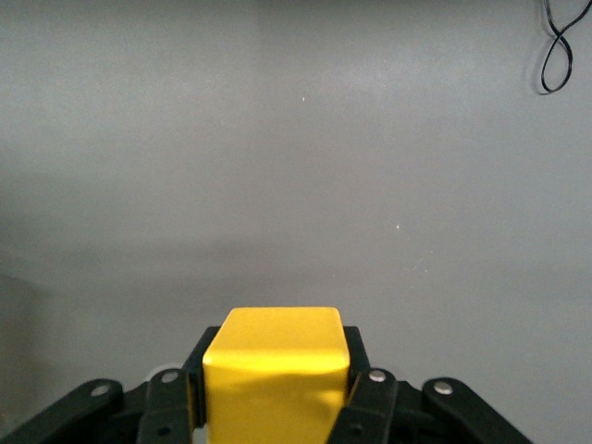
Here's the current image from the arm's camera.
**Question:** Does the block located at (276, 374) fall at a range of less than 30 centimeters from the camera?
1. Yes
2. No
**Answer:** 1

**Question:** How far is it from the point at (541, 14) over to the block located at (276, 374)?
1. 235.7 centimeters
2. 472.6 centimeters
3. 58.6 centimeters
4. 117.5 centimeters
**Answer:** 3

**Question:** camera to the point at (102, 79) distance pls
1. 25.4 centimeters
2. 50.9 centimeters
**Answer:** 2

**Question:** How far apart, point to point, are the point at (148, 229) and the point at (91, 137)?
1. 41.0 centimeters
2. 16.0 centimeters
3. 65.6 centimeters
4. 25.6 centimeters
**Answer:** 2

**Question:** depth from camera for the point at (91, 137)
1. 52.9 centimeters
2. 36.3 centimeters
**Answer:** 1

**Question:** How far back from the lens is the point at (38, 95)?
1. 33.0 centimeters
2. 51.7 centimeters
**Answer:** 2

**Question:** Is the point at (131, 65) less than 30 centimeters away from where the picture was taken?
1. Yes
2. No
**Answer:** 2

